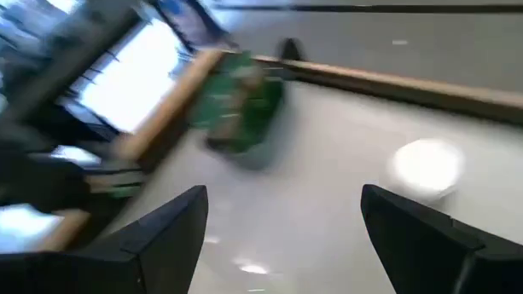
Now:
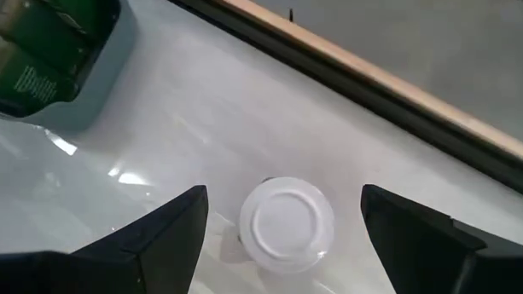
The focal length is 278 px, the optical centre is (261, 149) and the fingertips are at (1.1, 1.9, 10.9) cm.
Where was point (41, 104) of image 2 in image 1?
[247, 147]
